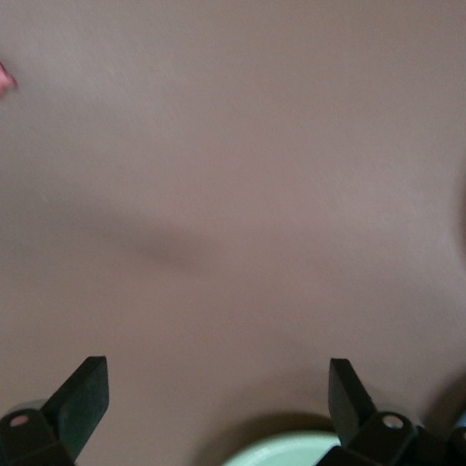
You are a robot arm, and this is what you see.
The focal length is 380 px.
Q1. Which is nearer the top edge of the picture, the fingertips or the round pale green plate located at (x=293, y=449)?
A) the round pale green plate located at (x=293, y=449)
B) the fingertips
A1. B

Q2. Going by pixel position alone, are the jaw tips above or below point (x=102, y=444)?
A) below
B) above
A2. B

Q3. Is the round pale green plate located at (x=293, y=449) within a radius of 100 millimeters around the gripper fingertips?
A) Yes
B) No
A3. B

